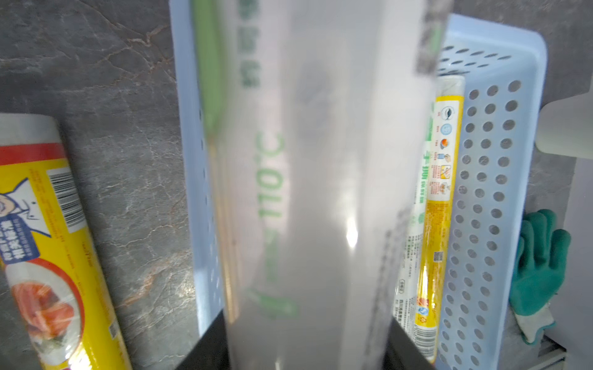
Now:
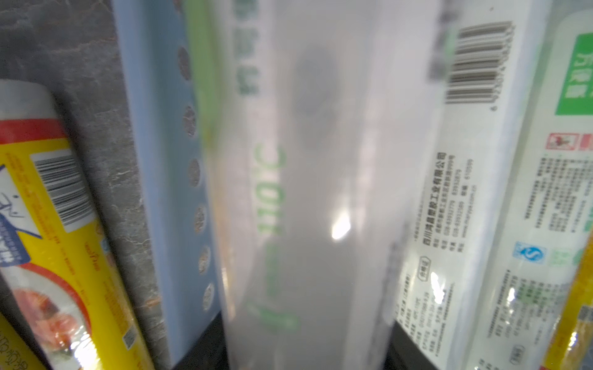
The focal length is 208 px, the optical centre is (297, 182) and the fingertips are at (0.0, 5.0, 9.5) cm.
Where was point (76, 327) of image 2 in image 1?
[72, 316]
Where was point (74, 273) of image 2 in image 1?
[74, 267]
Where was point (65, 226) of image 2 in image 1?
[69, 228]
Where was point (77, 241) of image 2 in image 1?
[76, 240]
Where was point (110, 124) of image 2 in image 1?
[104, 147]
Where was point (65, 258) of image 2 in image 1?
[68, 254]
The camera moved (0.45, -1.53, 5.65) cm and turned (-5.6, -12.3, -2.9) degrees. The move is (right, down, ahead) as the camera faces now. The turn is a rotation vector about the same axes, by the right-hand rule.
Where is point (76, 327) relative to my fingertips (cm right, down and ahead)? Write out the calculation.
Same point in image 1: (72, 316)
Lens distortion: small
With the camera's turn undone = (72, 316) rotated by (5.6, 12.3, 2.9) degrees = (155, 261)
Shift in x = 155 − 76 = 79 px
Pixels from centre = 155 − 297 = -142 px
Depth = (focal length × move right − pixels from centre × move ahead) / shift = (208 × 0.45 − (-142) × 5.65) / 79 = (93.6 − (-802.3)) / 79 = 895.9 / 79 = 11.3 cm
Right of the camera ≈ -12.1 cm
Down from the camera ≈ 7.4 cm
Offset = (right, down, depth) − fingertips = (-12.1, 7.4, 11.3) − (0.0, 5.0, 9.5) = (-12.1, 2.4, 1.8) cm
Between the fingers? no
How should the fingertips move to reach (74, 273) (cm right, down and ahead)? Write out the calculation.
Same point in image 1: (74, 267)
Lens distortion: small
With the camera's turn undone = (74, 267) rotated by (5.6, 12.3, 2.9) degrees = (155, 224)
Shift in x = 155 − 74 = 81 px
Pixels from centre = 155 − 297 = -142 px
Depth = (focal length × move right − pixels from centre × move ahead) / shift = (208 × 0.45 − (-142) × 5.65) / 81 = (93.6 − (-802.3)) / 81 = 895.9 / 81 = 11.1 cm
Right of the camera ≈ -11.9 cm
Down from the camera ≈ 4.6 cm
Offset = (right, down, depth) − fingertips = (-11.9, 4.6, 11.1) − (0.0, 5.0, 9.5) = (-11.9, -0.4, 1.6) cm
Between the fingers? no
